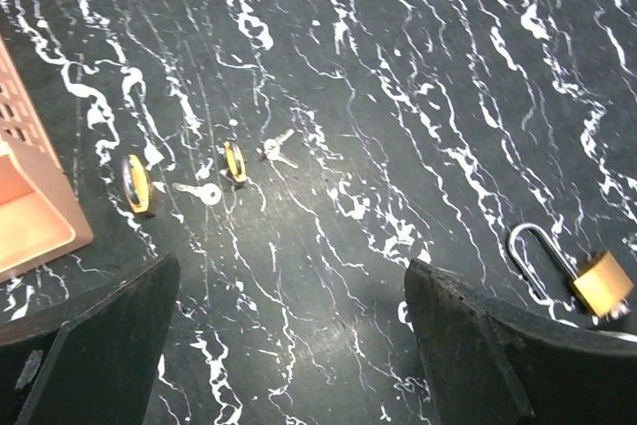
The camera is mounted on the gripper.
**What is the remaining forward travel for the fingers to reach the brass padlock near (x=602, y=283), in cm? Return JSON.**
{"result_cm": 11.8}

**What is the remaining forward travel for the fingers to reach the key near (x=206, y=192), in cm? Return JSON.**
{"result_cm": 16.2}

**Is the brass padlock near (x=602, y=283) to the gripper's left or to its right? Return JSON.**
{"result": "right"}

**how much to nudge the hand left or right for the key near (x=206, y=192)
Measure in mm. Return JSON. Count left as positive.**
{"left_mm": 79}

